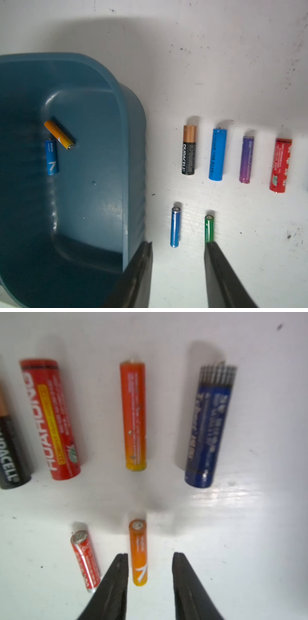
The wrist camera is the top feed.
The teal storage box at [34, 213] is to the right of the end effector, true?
No
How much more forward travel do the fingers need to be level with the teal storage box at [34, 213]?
0.105 m
